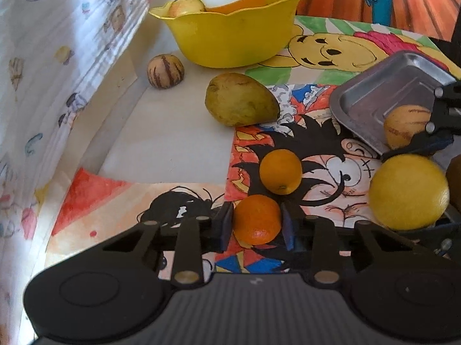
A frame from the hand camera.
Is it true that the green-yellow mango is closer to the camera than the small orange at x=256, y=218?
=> No.
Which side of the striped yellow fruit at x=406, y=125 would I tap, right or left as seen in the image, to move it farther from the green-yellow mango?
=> Left.
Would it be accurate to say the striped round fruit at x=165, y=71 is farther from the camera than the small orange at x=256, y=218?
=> Yes.
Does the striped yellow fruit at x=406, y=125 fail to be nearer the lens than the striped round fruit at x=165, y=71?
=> No.
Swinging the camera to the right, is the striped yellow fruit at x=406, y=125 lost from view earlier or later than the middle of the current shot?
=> Later.
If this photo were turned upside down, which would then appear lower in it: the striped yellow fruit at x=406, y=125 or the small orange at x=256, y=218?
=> The striped yellow fruit.
